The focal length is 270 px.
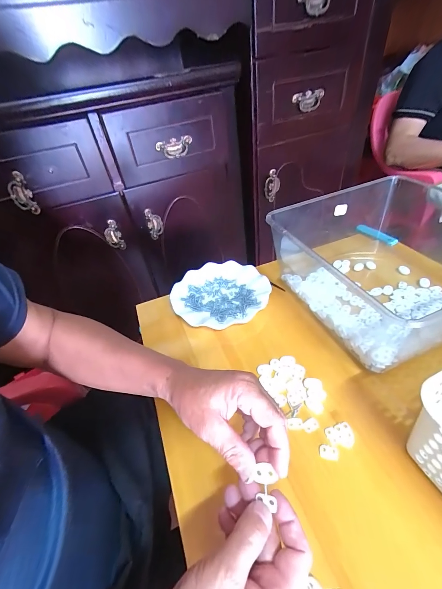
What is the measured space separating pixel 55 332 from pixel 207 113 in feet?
1.932

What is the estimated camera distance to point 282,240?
0.554 meters

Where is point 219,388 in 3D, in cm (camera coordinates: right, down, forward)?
(-0.1, 8.9, 25.8)

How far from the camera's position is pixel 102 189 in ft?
2.174

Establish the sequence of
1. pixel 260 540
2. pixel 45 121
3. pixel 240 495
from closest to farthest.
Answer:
1. pixel 260 540
2. pixel 240 495
3. pixel 45 121

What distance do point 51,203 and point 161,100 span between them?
1.111 ft

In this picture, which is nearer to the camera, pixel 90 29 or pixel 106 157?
pixel 90 29

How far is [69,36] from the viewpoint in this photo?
1.544 ft

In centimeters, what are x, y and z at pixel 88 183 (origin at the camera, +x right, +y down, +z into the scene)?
(-31.3, -26.4, 64.2)

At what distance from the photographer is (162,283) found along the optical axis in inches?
38.41

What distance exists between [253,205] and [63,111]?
0.490m

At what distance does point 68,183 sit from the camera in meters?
0.620

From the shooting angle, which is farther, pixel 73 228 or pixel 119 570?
pixel 73 228

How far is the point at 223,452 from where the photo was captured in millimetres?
245

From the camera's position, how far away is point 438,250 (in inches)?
32.52

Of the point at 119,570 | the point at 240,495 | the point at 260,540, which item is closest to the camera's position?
the point at 260,540

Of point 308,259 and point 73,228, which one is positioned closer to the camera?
point 308,259

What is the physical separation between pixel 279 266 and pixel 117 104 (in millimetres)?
473

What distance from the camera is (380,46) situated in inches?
31.15

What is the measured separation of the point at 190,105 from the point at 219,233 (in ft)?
1.105

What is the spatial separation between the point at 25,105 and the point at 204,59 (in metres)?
0.390

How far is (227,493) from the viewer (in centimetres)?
25.4

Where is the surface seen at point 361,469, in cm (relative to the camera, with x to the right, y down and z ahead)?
(15.7, 19.6, 30.4)
